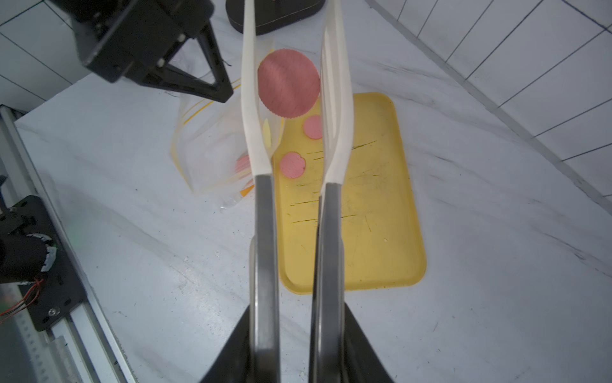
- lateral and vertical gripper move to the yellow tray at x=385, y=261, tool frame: right 13 centimeters / down 15 centimeters
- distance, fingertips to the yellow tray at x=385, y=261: 27 centimeters
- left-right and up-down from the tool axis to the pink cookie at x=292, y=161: left 1 centimeter / down 3 centimeters
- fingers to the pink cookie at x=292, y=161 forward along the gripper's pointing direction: 29 centimeters
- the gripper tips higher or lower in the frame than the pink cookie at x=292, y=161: lower
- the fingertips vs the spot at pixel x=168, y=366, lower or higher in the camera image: higher
